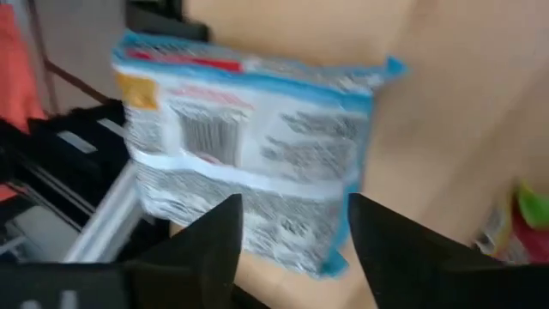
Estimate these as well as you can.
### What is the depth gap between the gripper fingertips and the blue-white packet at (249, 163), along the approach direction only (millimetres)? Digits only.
16

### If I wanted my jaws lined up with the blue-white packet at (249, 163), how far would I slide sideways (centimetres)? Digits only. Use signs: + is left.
+2.1

